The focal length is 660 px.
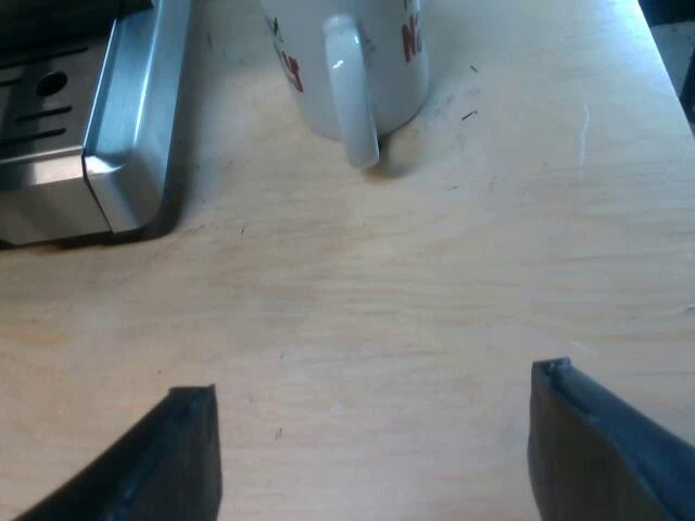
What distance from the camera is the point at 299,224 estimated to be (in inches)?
13.91

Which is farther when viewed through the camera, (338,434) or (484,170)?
(484,170)

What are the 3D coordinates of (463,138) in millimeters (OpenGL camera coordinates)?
(58, 74, -364)

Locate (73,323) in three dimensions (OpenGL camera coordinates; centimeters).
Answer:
(-14.7, -2.6, -34.6)

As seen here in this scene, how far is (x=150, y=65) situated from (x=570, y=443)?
1.114 ft

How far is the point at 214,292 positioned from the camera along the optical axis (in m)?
0.340

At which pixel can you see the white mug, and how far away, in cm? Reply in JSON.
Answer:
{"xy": [375, 65], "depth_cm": 33.3}

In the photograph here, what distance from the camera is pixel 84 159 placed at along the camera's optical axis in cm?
32.8

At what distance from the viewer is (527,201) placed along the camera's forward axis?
0.334 meters

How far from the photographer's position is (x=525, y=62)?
0.387 meters

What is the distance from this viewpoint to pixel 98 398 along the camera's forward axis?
31.9cm

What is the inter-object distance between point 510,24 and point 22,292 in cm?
32.2

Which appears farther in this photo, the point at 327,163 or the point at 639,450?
the point at 327,163

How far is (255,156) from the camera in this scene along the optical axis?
386 mm

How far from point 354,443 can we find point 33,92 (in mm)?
257

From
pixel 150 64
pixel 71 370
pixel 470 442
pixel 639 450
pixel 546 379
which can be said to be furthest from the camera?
pixel 150 64

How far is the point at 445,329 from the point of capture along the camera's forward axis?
30.5 cm

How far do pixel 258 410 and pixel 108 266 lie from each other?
128 mm
